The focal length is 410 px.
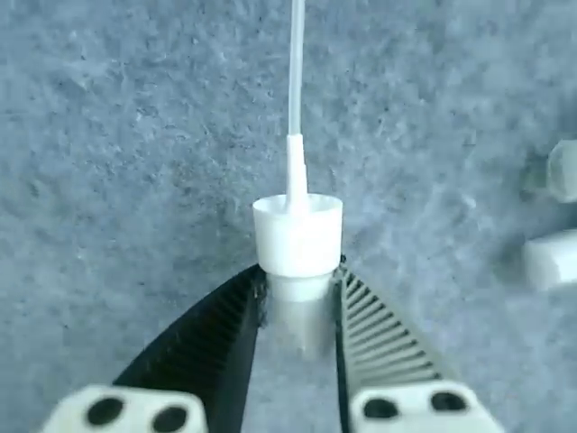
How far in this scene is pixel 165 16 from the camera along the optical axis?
0.403ft

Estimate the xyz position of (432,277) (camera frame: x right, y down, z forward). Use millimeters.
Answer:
(52, 22, 146)

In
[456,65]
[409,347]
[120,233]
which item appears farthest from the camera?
[120,233]

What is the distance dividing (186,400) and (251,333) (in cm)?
3.7

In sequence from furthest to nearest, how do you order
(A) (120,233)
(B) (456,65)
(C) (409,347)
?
(A) (120,233) > (B) (456,65) > (C) (409,347)

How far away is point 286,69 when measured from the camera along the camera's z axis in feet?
0.414

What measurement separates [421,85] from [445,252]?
5.7 cm

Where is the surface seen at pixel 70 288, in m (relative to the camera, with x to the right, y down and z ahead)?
(-0.081, 0.027, 0.153)

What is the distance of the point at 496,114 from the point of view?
0.419 feet

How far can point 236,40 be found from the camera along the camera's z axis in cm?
12.4

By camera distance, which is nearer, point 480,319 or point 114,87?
point 114,87

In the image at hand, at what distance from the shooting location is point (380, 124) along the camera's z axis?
0.130m

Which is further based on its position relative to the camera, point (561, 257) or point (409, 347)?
point (561, 257)

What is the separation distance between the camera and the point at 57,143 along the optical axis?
136mm

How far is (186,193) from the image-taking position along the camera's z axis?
14.0 cm

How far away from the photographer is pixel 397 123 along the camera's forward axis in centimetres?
13.0

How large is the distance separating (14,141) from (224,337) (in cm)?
10.0

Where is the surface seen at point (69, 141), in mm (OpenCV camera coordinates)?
(-72, -25, 136)

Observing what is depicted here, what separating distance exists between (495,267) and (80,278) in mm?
150

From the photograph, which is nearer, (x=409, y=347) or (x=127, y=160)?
(x=409, y=347)

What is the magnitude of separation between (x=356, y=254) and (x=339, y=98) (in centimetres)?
5.4

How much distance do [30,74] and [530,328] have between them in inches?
7.63

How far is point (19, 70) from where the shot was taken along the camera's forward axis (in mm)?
129
